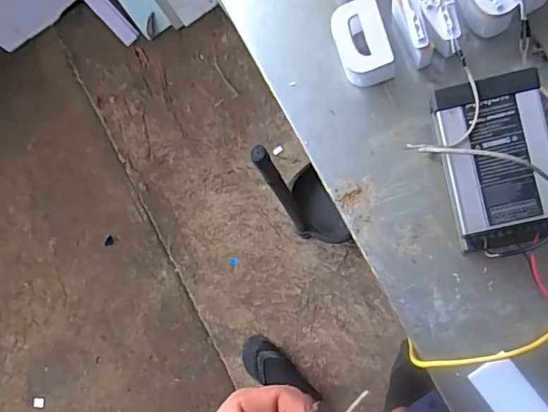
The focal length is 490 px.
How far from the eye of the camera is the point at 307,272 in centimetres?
136.8

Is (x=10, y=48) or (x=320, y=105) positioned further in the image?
(x=10, y=48)

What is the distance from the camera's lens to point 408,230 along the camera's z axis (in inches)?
22.41

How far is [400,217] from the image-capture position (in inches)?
22.63

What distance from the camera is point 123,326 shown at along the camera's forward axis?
4.879 feet

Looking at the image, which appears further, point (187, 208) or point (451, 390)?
point (187, 208)

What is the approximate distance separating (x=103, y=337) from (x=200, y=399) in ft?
1.13

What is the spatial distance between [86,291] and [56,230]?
0.737ft

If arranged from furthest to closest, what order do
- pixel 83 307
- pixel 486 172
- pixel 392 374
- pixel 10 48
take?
1. pixel 10 48
2. pixel 83 307
3. pixel 392 374
4. pixel 486 172

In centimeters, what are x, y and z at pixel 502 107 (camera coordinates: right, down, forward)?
(24.5, -10.4, 51.8)

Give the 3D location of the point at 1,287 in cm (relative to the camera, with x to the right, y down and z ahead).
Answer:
(-82.7, 26.2, 161.8)

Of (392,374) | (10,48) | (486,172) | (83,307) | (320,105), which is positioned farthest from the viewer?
(10,48)

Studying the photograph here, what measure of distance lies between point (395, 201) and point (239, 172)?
0.92 meters

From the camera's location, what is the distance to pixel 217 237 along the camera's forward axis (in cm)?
145.6

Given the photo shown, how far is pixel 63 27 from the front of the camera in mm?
1696

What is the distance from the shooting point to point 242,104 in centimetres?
147.2

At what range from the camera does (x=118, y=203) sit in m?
1.57

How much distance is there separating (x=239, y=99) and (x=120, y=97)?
1.295ft

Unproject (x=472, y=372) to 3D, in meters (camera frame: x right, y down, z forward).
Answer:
(0.223, 0.188, 0.518)

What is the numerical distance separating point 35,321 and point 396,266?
1358mm

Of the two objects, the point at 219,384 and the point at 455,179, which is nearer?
the point at 455,179

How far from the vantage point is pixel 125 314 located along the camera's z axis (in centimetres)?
148.7

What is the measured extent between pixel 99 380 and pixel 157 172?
0.64m
